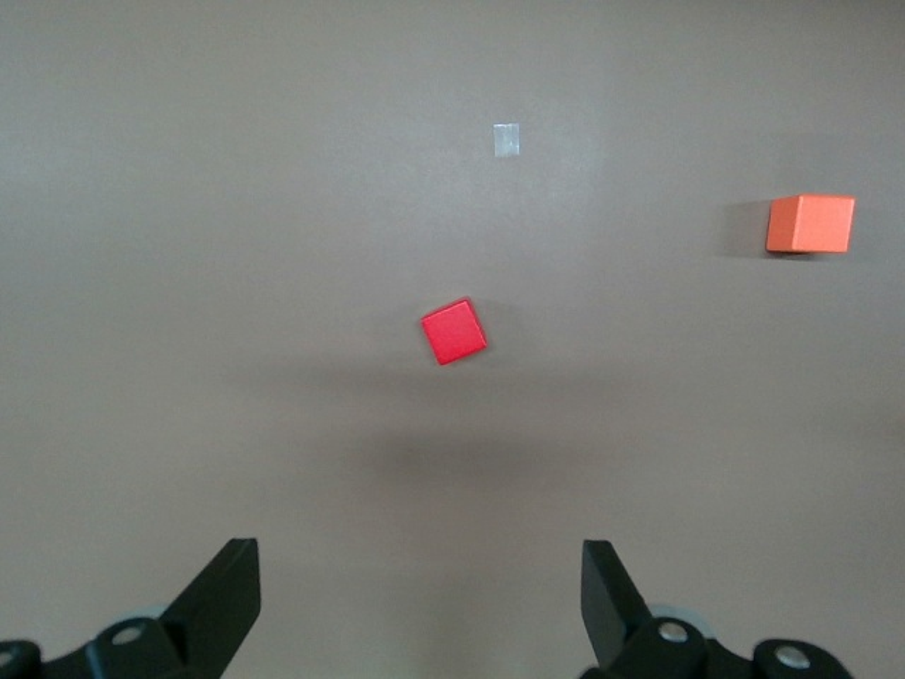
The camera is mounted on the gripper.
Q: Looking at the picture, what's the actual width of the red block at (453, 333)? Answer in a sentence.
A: I'd estimate 5.4 centimetres.
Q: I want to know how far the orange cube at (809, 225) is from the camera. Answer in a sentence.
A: It's 48.3 centimetres away.
